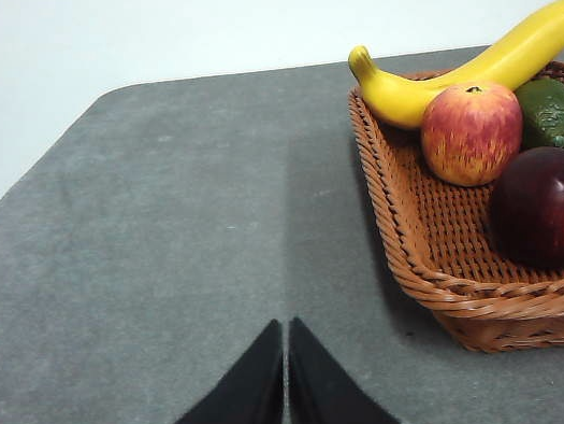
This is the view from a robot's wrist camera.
Along the camera's viewing axis, the spot at pixel column 544, row 160 is 26.8 cm out.
Seen from the camera, the spot at pixel column 165, row 232 lies at a depth of 37.9 cm.
The spot at pixel column 259, row 384 sits 8.9 cm from the camera.
The depth of the spot at pixel column 212, row 352 is 27.3 cm.
Of the pair the spot at pixel column 378, row 18 and the spot at pixel column 483, row 220, the one farther out is the spot at pixel column 378, row 18.
